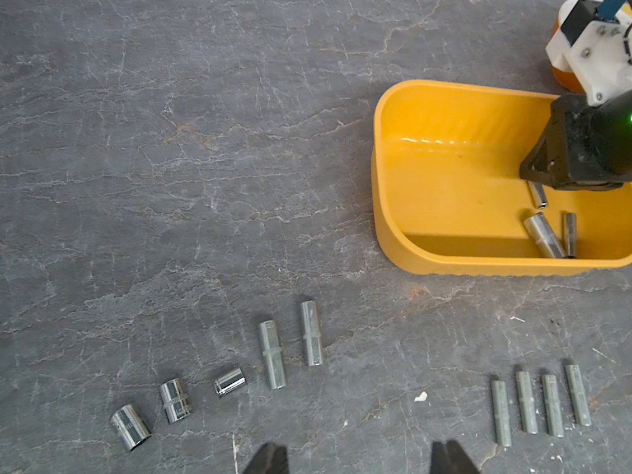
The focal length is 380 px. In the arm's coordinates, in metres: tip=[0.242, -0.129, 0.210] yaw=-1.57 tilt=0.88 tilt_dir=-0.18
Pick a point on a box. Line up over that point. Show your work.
Box: pixel (511, 266)
Where the gripper would land: (298, 427)
Gap right in the image ≈ 0.158 m
Gap up in the image ≈ 0.110 m
Image right, in the arm's axes = (cos(yaw), sin(yaw)) = (cos(-1.57), sin(-1.57)) = (0.001, -1.000)
Image up, in the arm's axes = (-sin(yaw), cos(yaw)) = (1.000, 0.001)
Move = gap right × image right + gap up × image up = 0.158 × (0.001, -1.000) + 0.110 × (1.000, 0.001) = (0.110, -0.158) m
New position = tip + move = (0.242, -0.129) + (0.110, -0.158) = (0.352, -0.287) m
Distance to move = √(0.110² + (-0.158)²) = 0.193 m
Lined up before the move (within 0.02 m)? 0.193 ≥ 0.02, so no
